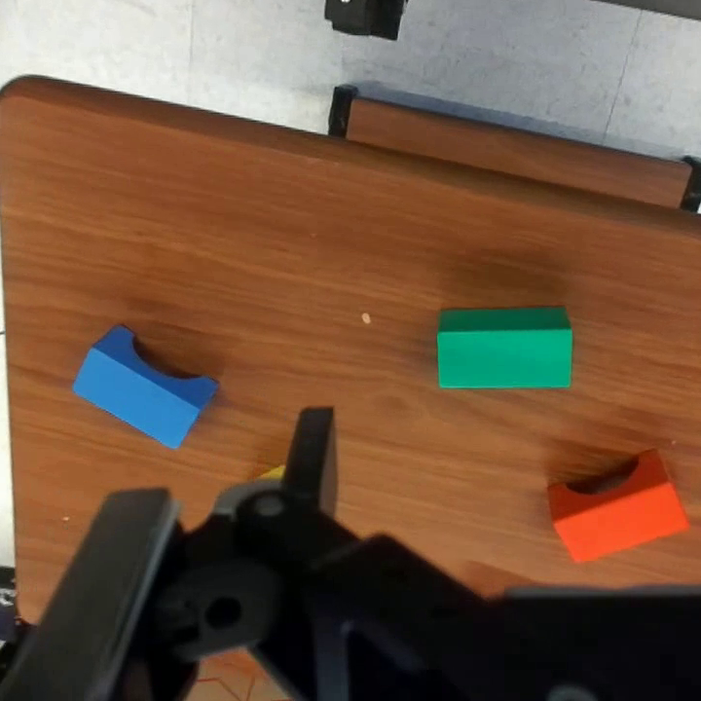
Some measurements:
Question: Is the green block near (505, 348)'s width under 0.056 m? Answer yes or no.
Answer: Yes.

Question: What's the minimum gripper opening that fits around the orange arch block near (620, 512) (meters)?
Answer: 0.041 m.

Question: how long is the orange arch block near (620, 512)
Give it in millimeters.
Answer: 61 mm.

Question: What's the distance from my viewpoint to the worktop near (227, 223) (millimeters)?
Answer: 347 mm.

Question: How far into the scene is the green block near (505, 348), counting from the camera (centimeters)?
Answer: 32.1 cm.

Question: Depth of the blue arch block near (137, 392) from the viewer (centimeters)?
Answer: 34.9 cm.

